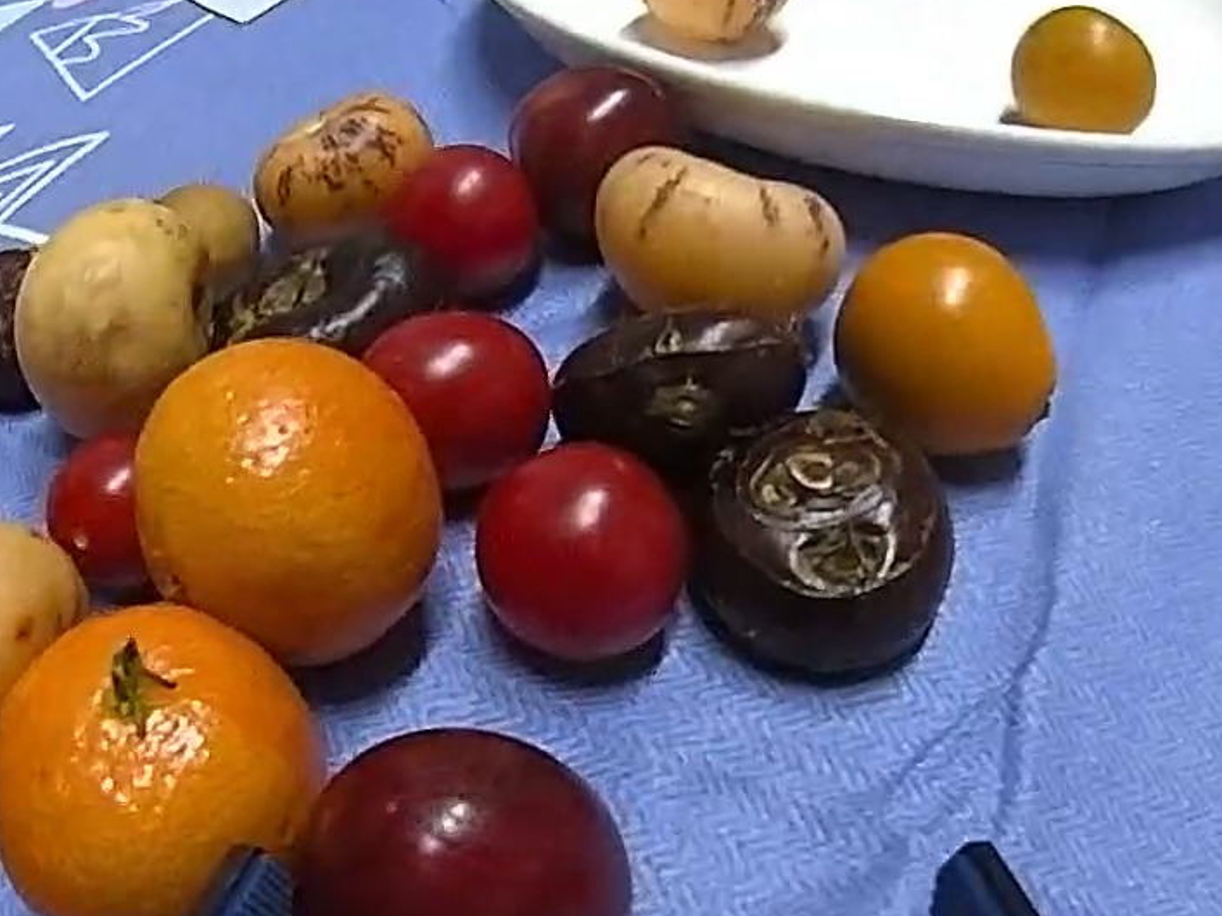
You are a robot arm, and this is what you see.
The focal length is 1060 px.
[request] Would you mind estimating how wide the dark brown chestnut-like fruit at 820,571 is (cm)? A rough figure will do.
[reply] 4 centimetres
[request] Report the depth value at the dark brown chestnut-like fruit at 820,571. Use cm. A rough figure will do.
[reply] 15 centimetres
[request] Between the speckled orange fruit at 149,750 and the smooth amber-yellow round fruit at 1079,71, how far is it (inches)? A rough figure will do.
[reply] 9 inches
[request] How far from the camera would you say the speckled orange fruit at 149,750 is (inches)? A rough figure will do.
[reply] 4 inches
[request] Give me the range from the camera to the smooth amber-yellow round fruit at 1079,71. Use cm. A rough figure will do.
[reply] 21 centimetres
